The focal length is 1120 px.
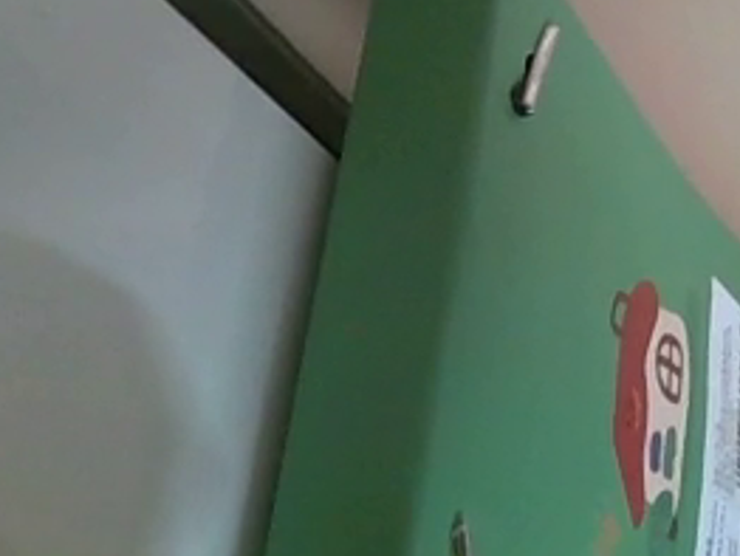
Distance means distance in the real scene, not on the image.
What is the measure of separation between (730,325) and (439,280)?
97 mm

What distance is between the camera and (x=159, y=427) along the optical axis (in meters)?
0.11

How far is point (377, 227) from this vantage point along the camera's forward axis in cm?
11.5

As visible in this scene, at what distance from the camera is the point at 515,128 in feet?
0.39

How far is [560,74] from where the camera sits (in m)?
0.13

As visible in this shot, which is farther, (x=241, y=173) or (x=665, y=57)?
(x=665, y=57)

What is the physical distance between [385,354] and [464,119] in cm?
2.5

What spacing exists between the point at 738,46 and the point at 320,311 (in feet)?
0.25

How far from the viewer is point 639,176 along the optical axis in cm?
15.0

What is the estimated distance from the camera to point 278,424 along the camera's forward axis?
4.69 inches

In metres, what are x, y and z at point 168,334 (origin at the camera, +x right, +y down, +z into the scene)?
(-0.018, 0.005, 0.107)

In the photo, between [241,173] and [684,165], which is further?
[684,165]

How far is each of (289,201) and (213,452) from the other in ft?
0.09

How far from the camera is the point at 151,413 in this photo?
106mm

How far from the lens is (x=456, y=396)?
0.362 ft

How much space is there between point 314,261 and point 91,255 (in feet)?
0.10

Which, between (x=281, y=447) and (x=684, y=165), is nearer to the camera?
(x=281, y=447)

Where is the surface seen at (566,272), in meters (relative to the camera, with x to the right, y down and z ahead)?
(0.023, -0.001, 0.130)

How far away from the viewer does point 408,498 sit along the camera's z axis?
105 mm

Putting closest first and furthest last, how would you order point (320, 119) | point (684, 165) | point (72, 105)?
1. point (72, 105)
2. point (320, 119)
3. point (684, 165)

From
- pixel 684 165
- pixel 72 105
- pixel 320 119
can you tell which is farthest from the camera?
pixel 684 165

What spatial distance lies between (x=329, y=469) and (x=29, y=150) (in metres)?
0.04

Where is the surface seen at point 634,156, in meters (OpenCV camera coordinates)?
(0.036, -0.016, 0.148)
